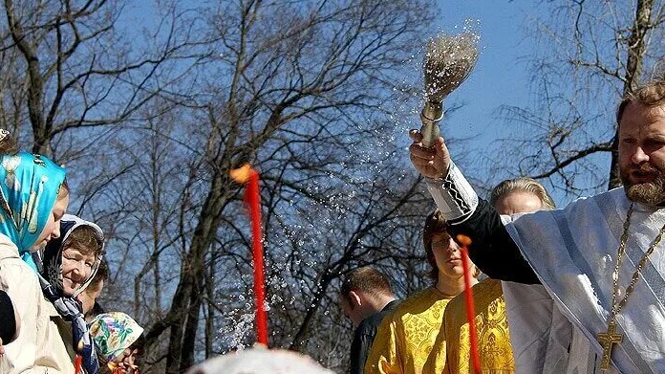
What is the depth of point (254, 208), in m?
1.46
